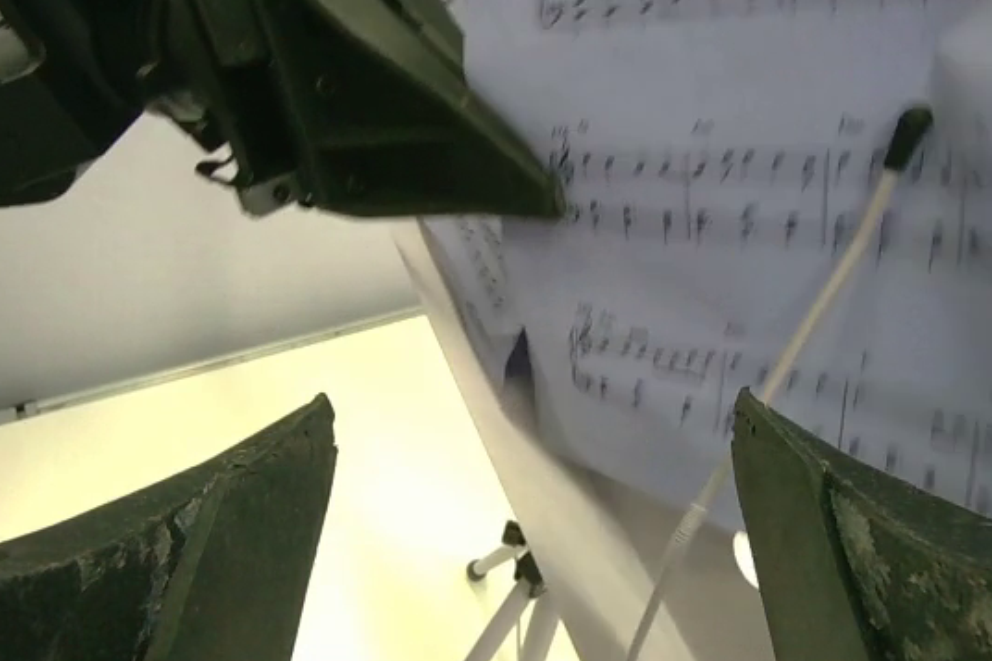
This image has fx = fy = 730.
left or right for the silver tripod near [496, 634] left
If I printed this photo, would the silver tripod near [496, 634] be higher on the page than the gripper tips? no
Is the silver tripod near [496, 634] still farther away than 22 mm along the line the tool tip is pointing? yes
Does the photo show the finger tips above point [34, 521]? yes
